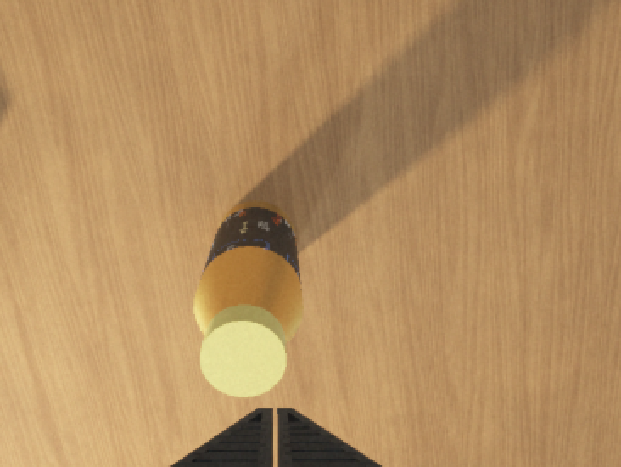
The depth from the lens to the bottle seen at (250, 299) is 198mm.
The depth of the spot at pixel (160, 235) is 308mm.
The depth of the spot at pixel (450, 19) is 283mm.
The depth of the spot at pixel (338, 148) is 300mm.
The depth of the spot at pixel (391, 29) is 283mm.
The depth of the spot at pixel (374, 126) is 297mm.
